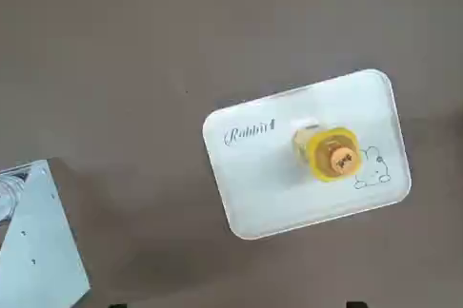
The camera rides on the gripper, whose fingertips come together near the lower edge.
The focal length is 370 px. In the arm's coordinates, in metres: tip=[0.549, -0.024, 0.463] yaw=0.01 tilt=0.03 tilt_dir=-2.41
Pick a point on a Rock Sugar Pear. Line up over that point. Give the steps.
Rock Sugar Pear: at (336, 153)
Spot straight below the gripper: (264, 171)
Error right in the image ≈ 0.080 m
Error up in the image ≈ 0.046 m
Image right, in the arm's axes = (cos(yaw), sin(yaw)) = (cos(0.01), sin(0.01)) = (1.000, 0.010)
Image up, in the arm's axes = (-sin(yaw), cos(yaw)) = (-0.010, 1.000)
Move = error right · image right + error up · image up = 0.080 · (1.000, 0.010) + 0.046 · (-0.010, 1.000) = (0.080, 0.047) m
New position = tip + move = (0.549, -0.024) + (0.080, 0.047) = (0.629, 0.023) m
Length of the move = √(0.080² + 0.047²) = 0.093 m
Lined up to begin with (within 0.02 m)? 0.093 ≥ 0.02, so no
